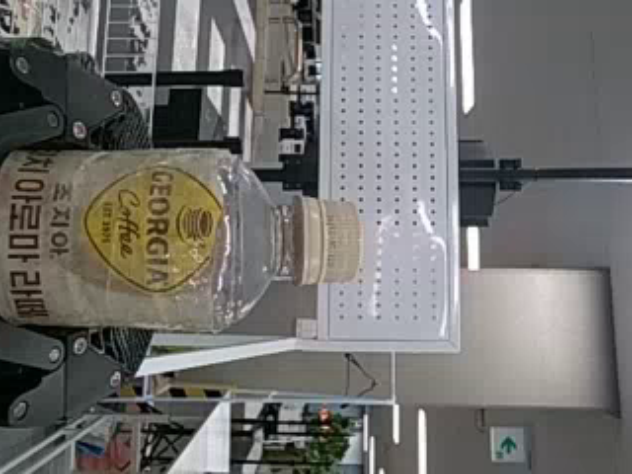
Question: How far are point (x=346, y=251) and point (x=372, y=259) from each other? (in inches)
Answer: Roughly 17.9 inches

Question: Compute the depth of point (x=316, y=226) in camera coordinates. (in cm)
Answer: Roughly 13.0 centimeters

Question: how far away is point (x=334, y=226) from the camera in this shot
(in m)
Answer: Roughly 0.132 meters

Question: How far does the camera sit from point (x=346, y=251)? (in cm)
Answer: Roughly 13.2 centimeters

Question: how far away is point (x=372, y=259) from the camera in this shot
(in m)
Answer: Roughly 0.580 meters

